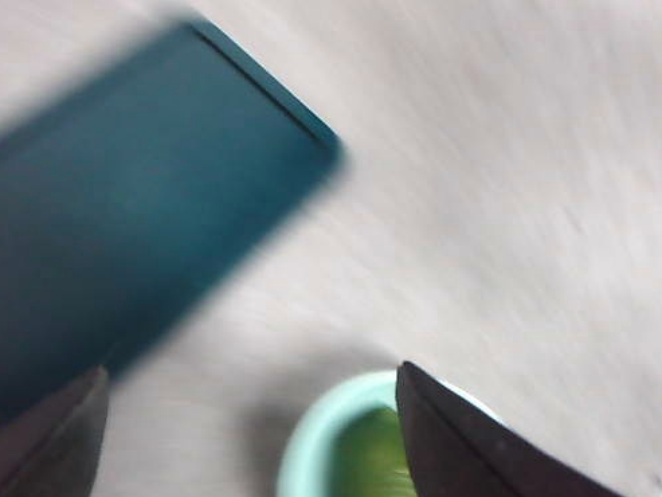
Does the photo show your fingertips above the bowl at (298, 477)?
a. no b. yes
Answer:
b
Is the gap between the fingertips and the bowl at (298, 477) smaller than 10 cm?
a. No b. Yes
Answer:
a
